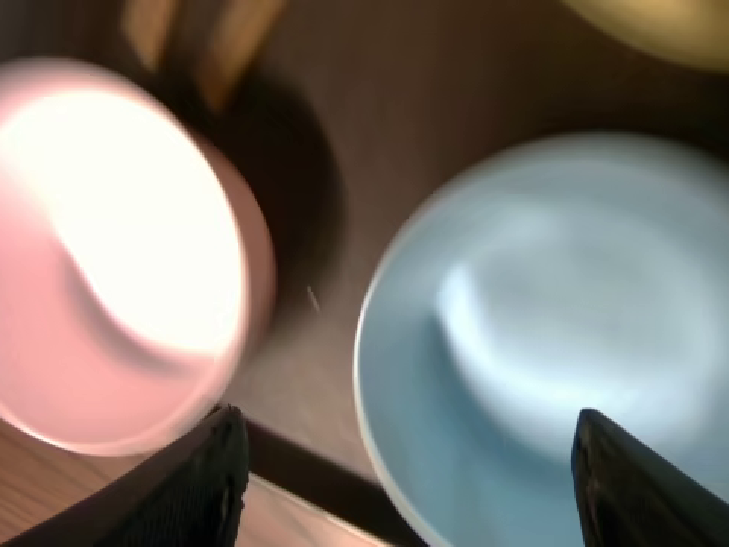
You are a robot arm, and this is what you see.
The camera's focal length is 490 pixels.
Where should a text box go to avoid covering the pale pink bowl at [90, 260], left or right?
Right
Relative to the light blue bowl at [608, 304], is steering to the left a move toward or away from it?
Away from
